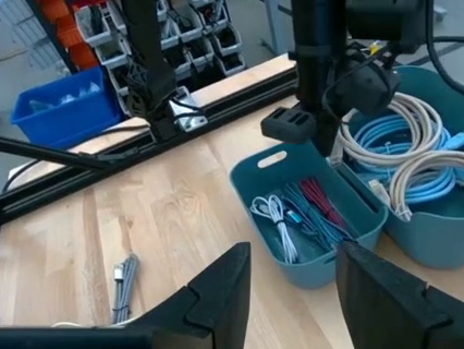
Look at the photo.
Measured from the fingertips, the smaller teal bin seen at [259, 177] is 43 centimetres away.
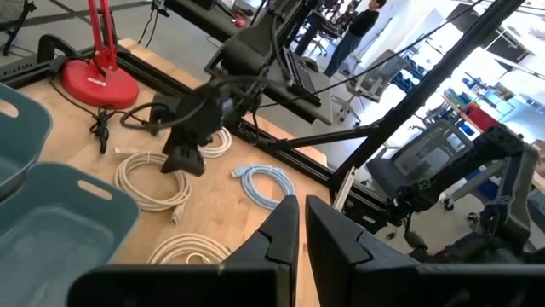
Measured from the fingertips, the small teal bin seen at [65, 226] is 42 centimetres away.
